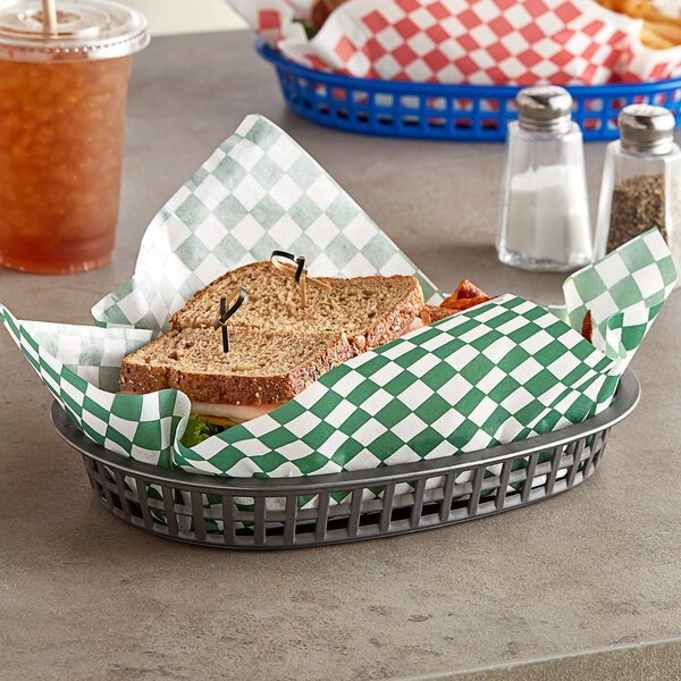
How much is the width of the salt shaker at pixel (545, 187)? -> 50 millimetres
Please estimate the real-world length of the sandwich at pixel (270, 339), taking its longest visible dimension. -> 146 millimetres
What is the longest dimension of the salt shaker at pixel (545, 187)? -> 113 millimetres
